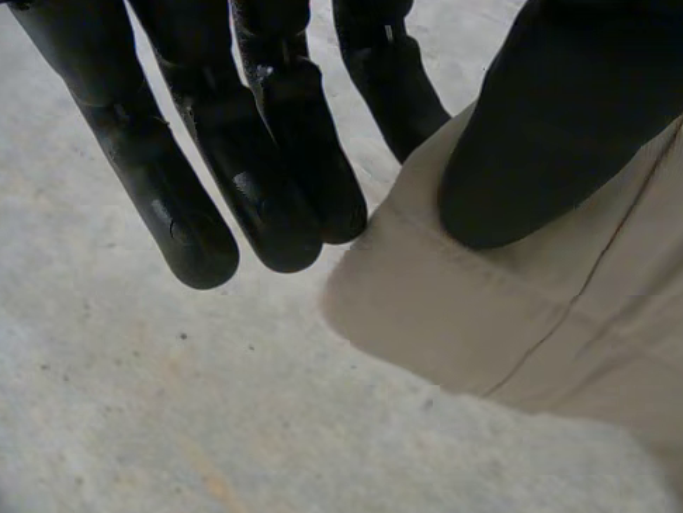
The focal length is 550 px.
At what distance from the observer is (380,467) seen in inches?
20.96

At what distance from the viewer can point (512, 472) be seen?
0.501 metres

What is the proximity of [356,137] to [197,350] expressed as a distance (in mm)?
308

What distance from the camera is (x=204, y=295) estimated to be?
641 millimetres

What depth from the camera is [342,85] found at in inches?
27.21

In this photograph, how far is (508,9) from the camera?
26.06 inches

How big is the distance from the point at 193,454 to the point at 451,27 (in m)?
0.577

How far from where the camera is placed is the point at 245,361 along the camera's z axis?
0.602 metres

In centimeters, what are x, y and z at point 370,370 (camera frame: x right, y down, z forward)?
(3.0, 11.8, 56.5)

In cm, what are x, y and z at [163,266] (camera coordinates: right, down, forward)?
(-21.4, 1.2, 66.7)

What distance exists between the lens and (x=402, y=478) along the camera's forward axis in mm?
524

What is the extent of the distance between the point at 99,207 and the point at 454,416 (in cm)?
51.3

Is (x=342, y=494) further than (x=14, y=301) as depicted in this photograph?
No

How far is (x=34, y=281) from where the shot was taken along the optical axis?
27.82 inches

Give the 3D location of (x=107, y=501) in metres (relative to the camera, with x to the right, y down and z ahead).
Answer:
(-0.255, 0.267, 0.591)

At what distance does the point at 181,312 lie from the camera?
0.641 metres

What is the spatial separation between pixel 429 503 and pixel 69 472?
402 mm

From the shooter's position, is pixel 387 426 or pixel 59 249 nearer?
pixel 387 426

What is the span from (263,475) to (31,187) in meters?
0.507

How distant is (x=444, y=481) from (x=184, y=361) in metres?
0.309
